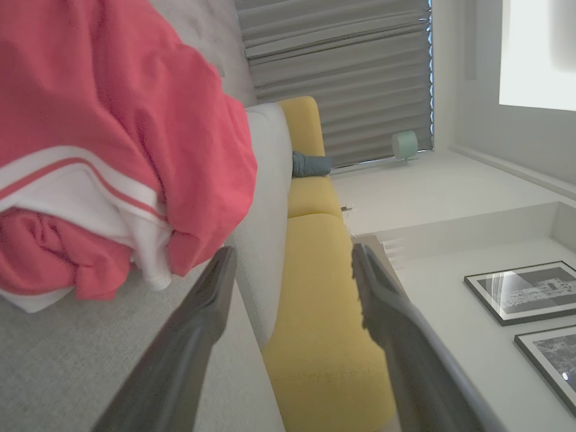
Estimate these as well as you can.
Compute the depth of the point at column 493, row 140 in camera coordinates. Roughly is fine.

2.9 metres.

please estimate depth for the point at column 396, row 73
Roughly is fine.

Around 3.4 metres.

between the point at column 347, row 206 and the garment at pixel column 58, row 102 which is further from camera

Farther: the point at column 347, row 206

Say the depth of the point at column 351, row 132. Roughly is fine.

Looks like 3.7 metres.

